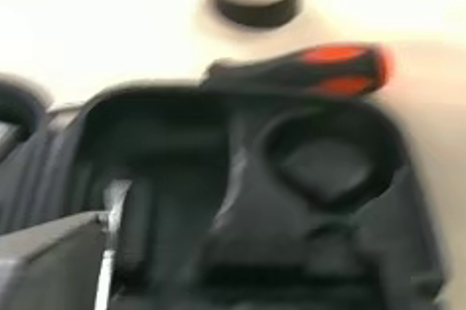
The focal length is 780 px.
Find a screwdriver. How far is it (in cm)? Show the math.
Position in the image: (340, 68)
Endpoints: (208, 70), (389, 70)
Span in pixels = 389 - 208 = 181 px
True span ~ 8.9 cm
Depth = focal length * true span / span in pixels = 780 * 8.9 / 181 = 38.4 cm
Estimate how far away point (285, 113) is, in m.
0.34
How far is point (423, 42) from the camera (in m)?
0.43
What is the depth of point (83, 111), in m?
0.32
